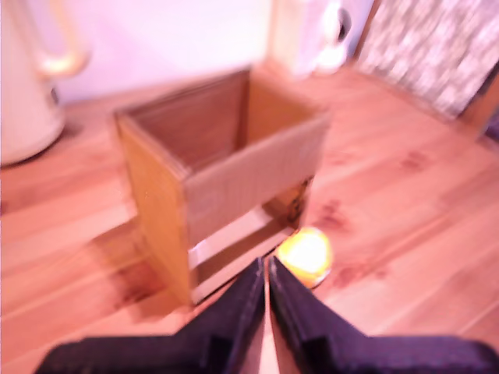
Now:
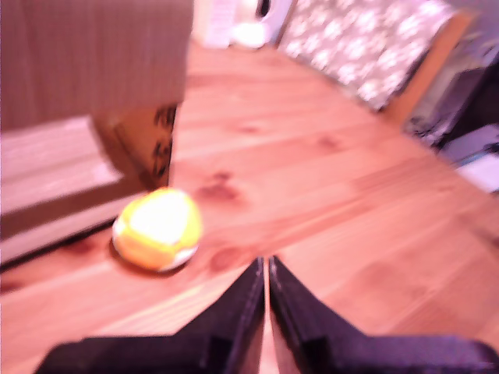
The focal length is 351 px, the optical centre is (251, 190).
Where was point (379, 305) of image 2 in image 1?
[467, 305]
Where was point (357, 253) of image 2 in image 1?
[447, 264]
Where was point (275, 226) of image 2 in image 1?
[379, 246]
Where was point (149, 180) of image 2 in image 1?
[284, 222]
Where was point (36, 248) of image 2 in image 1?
[230, 276]
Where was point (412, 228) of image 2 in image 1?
[493, 238]
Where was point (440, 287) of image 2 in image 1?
out of view
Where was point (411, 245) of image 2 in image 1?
[492, 253]
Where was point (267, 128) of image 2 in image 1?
[358, 155]
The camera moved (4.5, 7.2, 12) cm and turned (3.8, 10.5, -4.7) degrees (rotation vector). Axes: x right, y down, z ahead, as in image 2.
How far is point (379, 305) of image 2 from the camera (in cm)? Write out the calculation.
In image 1: (467, 305)
Lens distortion: small
With the camera's turn undone = (467, 305) rotated by (-3.8, -10.5, 4.7) degrees = (380, 334)
Disparity in y = 334 - 305 = 29 px
Pixels from centre = 334 - 190 = 144 px
Depth = (focal length * move down - pixels from centre * move ahead) / disparity = (351 * 7.2 - 144 * 12) / 29 = (2527.2 - 1728) / 29 = 799.2 / 29 = 27.6 cm
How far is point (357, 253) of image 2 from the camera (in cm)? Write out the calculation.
In image 1: (447, 264)
Lens distortion: small
With the camera's turn undone = (447, 264) rotated by (-3.8, -10.5, 4.7) degrees = (365, 294)
Disparity in y = 294 - 253 = 41 px
Pixels from centre = 294 - 190 = 104 px
Depth = (focal length * move down - pixels from centre * move ahead) / disparity = (351 * 7.2 - 104 * 12) / 41 = (2527.2 - 1248) / 41 = 1279.2 / 41 = 31.2 cm
